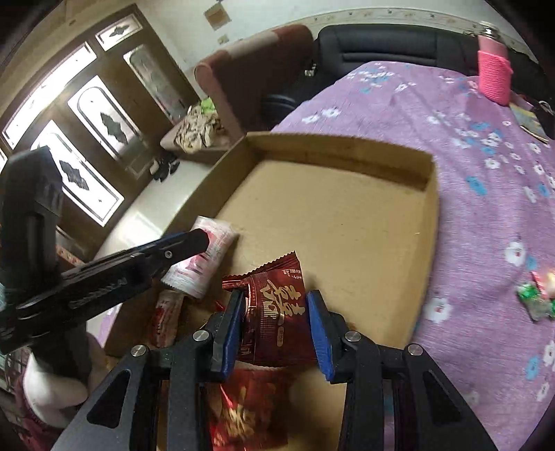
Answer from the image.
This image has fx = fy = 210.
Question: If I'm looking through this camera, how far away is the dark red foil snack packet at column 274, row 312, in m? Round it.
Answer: The depth is 0.10 m.

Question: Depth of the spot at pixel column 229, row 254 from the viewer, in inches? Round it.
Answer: 8 in or so.

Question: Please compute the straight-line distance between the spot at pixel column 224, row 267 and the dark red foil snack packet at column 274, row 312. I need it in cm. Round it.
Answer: They're about 9 cm apart.

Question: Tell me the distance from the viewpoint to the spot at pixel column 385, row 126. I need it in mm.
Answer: The spot at pixel column 385, row 126 sits about 215 mm away.

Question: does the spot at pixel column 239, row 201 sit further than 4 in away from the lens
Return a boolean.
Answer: True

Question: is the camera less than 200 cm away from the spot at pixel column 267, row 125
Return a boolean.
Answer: True

